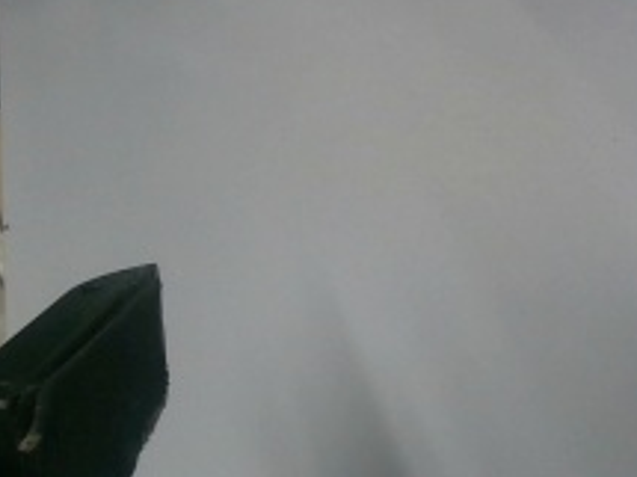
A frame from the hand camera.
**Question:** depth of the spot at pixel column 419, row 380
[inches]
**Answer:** 7.0 inches

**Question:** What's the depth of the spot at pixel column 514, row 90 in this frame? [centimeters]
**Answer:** 24.4 centimeters

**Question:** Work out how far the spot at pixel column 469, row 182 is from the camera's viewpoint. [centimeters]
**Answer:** 22.0 centimeters

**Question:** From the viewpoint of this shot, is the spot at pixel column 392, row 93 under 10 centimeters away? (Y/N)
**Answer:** N

